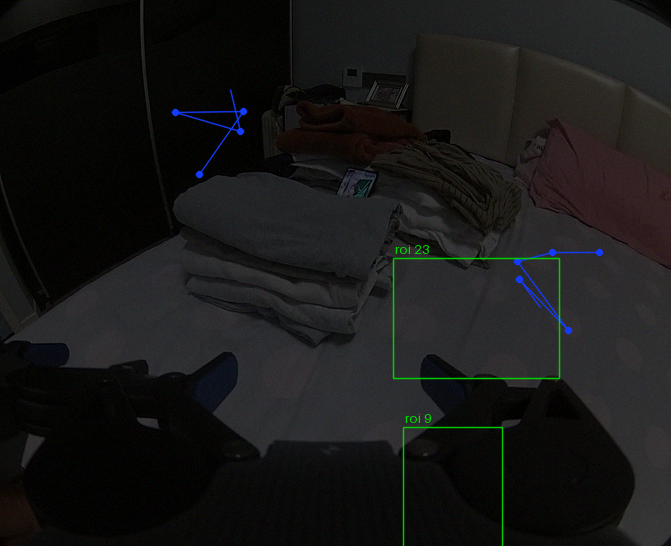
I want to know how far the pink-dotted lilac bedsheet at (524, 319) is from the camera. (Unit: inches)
roughly 16.1 inches
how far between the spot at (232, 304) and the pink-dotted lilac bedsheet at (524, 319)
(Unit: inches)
roughly 16.9 inches
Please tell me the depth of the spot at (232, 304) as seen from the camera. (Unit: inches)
roughly 16.6 inches
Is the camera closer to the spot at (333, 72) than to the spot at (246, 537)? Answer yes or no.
no
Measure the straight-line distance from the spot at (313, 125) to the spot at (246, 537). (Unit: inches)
roughly 26.2 inches
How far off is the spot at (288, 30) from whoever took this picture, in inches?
roughly 56.1 inches
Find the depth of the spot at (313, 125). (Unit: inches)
roughly 23.3 inches
